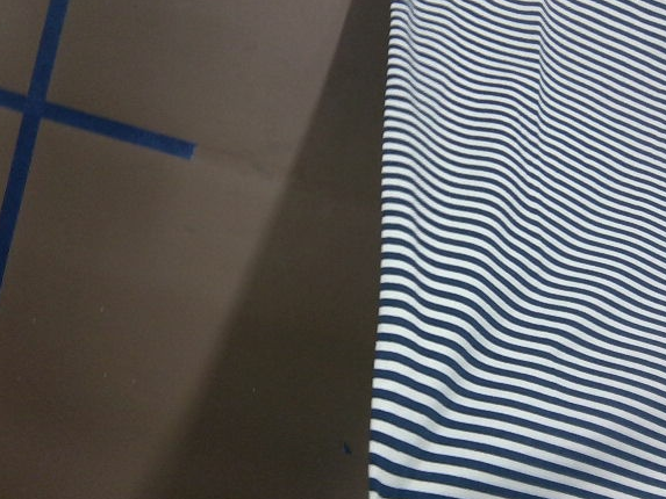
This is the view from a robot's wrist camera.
Input: What is the distance between the point at (565, 483) and the point at (665, 281), measured point to point, in cm? Number only.
Output: 12.3
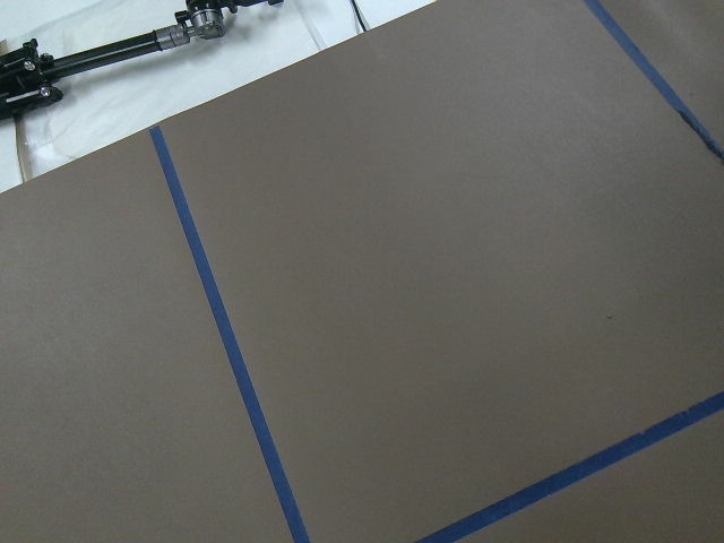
Input: What is the distance between the point at (637, 382) and the point at (136, 485), measured point to point, in cm? Number only.
Output: 35.8
